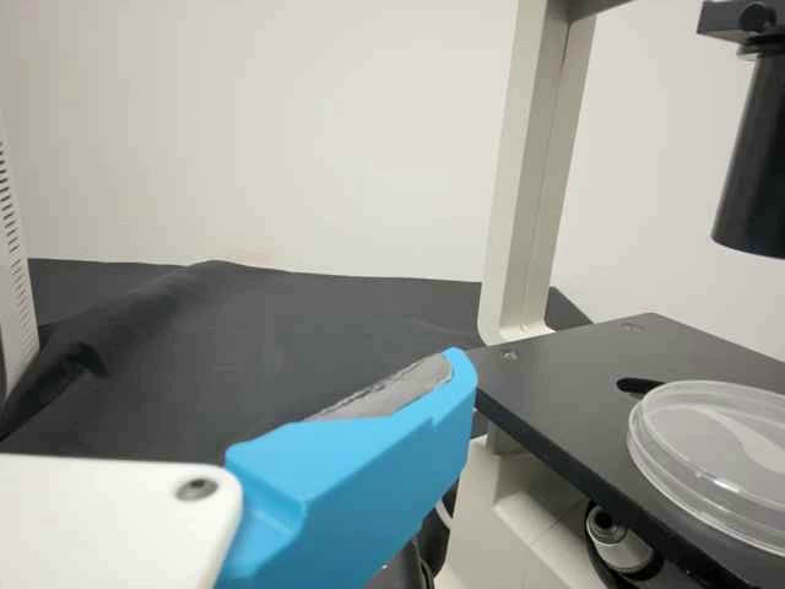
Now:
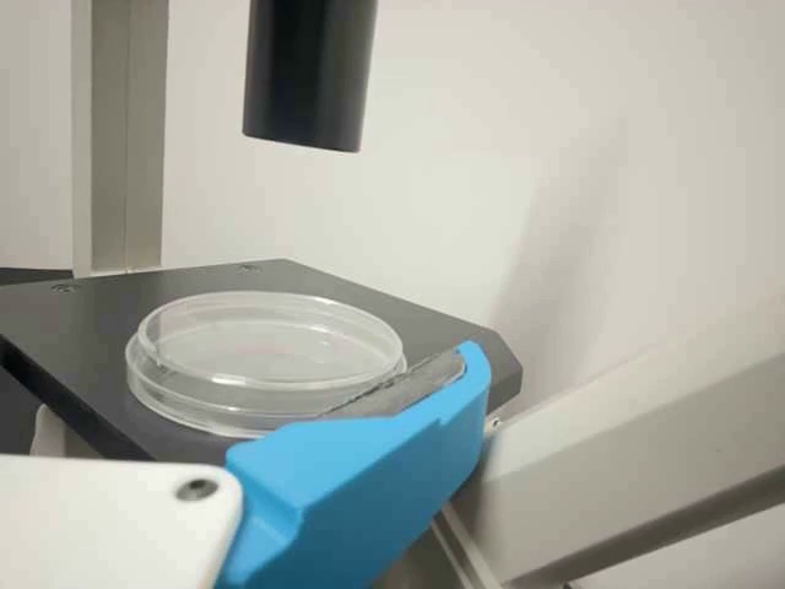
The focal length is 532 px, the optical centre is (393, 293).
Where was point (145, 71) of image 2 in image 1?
[547, 191]
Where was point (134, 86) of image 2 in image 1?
[538, 203]
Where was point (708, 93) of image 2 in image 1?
out of view
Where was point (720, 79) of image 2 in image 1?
out of view
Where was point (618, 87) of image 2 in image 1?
out of view
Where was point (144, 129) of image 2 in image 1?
[538, 236]
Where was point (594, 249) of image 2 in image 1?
out of view
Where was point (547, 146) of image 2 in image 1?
out of view
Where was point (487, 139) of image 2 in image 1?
out of view
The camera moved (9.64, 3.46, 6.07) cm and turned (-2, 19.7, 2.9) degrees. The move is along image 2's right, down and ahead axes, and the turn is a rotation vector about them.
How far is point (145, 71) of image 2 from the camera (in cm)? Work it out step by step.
In image 1: (547, 191)
Lens distortion: small
Corrected for the turn = (547, 191) rotated by (2, -19.7, -2.9) degrees = (355, 173)
Disparity in x = 355 - 145 = 210 px
Pixels from centre = 355 - 393 = -38 px
Depth = (focal length * move right - pixels from centre * move ahead) / disparity = (532 * 9.64 - (-38) * 6.07) / 210 = (5128.48 - (-230.66)) / 210 = 5359.14 / 210 = 25.5 cm
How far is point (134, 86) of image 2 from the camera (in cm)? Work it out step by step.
In image 1: (538, 203)
Lens distortion: small
Corrected for the turn = (538, 203) rotated by (2, -19.7, -2.9) degrees = (347, 184)
Disparity in x = 347 - 134 = 213 px
Pixels from centre = 347 - 393 = -46 px
Depth = (focal length * move right - pixels from centre * move ahead) / disparity = (532 * 9.64 - (-46) * 6.07) / 213 = (5128.48 - (-279.22)) / 213 = 5407.7 / 213 = 25.4 cm
